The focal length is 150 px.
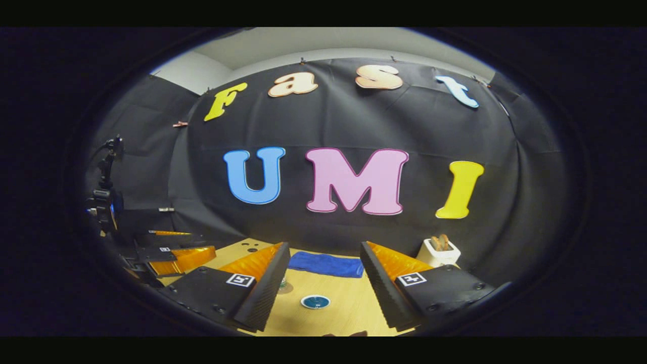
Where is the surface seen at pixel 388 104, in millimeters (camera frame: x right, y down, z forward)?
(253, -396, 446)

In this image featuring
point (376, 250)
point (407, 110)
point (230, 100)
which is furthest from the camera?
point (230, 100)

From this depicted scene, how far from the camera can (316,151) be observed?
0.553 m

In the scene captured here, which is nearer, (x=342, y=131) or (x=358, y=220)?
(x=342, y=131)

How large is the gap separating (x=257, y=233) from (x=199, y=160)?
1.870 ft

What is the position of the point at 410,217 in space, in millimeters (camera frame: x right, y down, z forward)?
(344, 106, 531)

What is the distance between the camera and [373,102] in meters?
0.460

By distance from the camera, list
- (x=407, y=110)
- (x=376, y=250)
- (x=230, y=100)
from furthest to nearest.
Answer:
(x=230, y=100)
(x=407, y=110)
(x=376, y=250)

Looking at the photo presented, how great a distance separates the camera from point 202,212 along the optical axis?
2.274 ft

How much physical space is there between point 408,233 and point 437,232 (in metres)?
0.165

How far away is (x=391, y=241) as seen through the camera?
0.575 meters

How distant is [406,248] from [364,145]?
52.9 cm

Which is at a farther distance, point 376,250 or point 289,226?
point 289,226

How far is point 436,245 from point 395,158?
46.0 centimetres

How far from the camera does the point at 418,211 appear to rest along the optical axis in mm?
516

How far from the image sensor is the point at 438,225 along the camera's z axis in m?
0.505

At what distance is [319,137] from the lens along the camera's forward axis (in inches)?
21.25

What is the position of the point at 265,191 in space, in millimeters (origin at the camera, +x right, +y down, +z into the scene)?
(-257, -12, 637)

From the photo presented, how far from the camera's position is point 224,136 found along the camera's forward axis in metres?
0.594

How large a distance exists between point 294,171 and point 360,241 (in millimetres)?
423

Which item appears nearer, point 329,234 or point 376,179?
point 376,179

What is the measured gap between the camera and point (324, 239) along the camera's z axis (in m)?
0.642

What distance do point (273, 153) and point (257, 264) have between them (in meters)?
0.576
